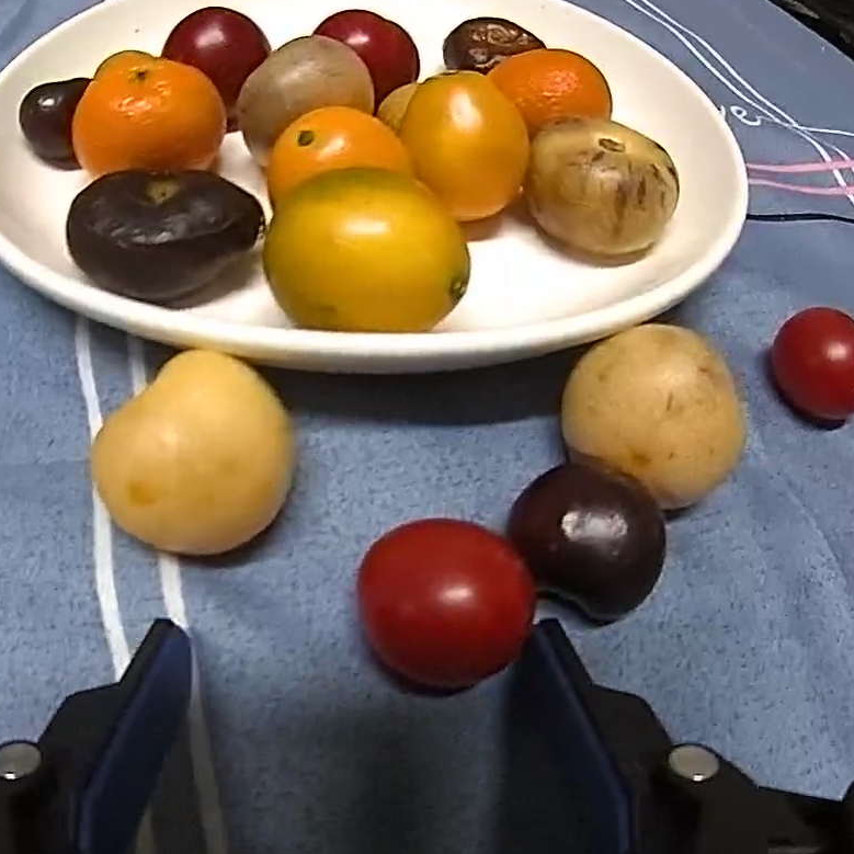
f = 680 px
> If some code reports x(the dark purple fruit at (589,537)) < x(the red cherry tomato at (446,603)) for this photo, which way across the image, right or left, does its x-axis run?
left
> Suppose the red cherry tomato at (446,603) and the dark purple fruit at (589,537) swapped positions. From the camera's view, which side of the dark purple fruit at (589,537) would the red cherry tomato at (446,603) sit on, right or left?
right
